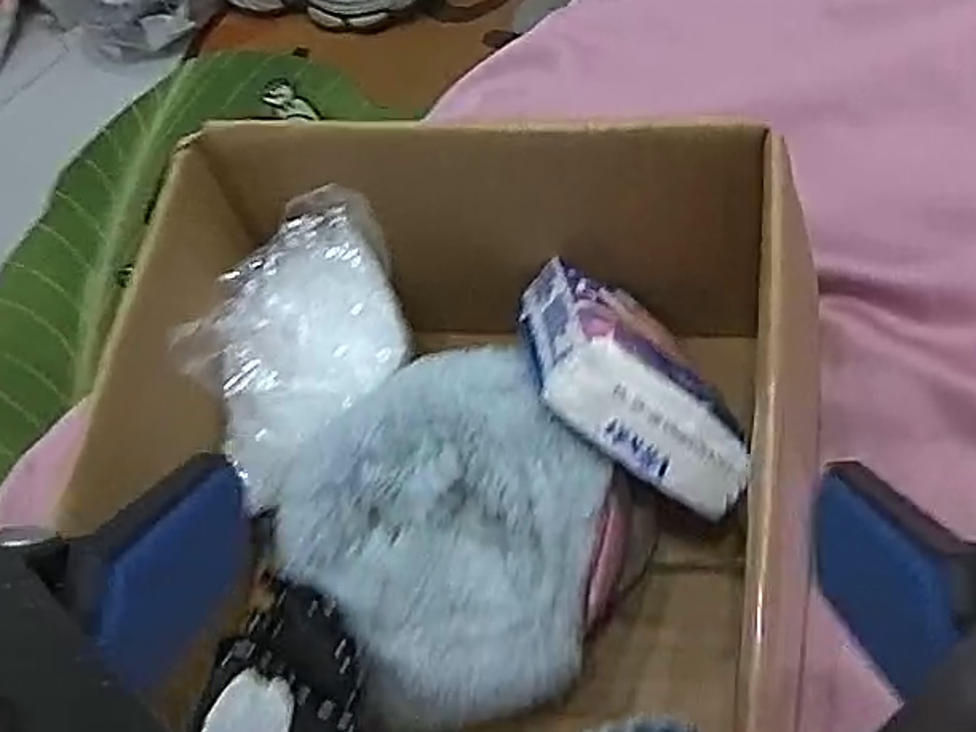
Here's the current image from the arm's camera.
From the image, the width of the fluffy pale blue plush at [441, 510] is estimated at 7.0 cm.
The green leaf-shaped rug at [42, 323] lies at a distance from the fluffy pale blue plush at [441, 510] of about 88.2 cm.
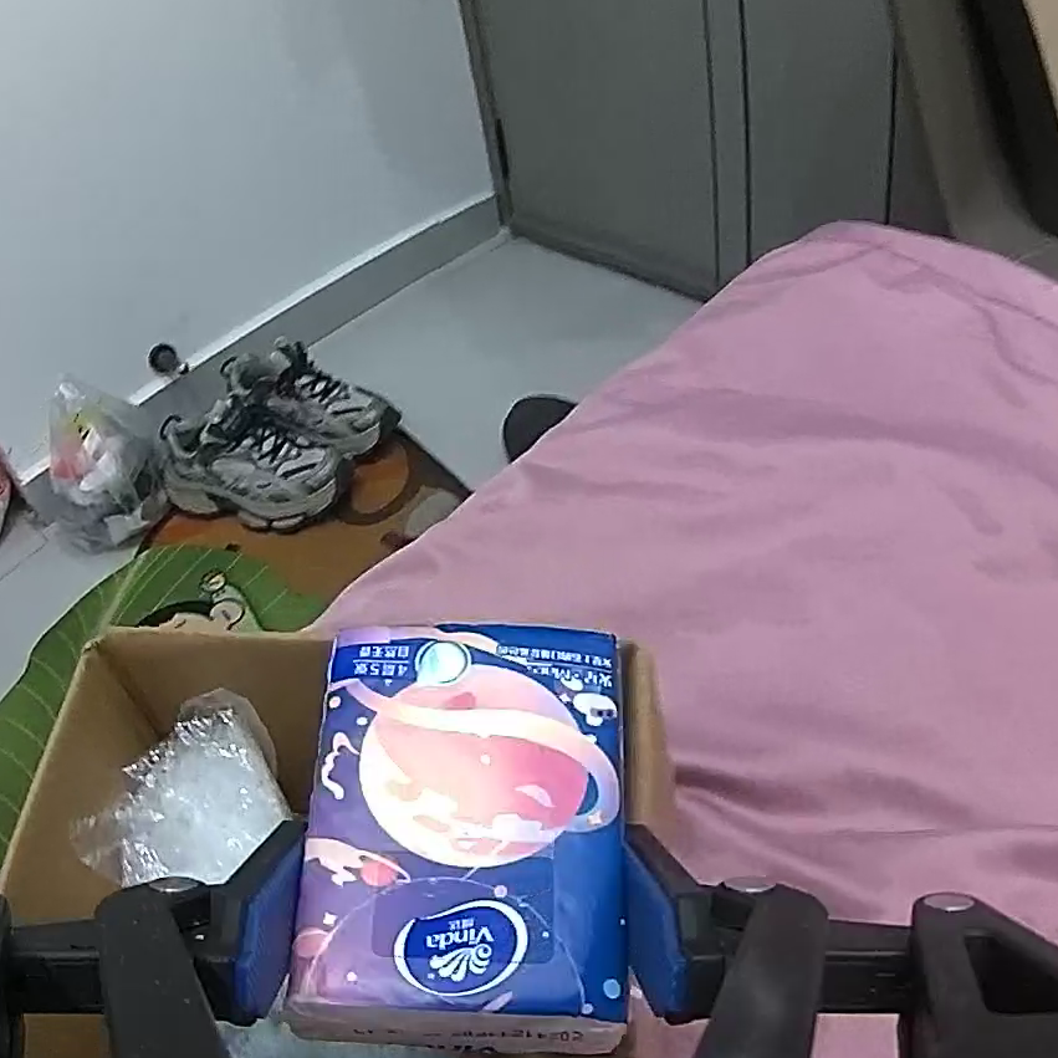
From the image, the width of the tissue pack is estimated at 4.6 cm.
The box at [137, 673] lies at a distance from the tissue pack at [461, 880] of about 16.7 cm.
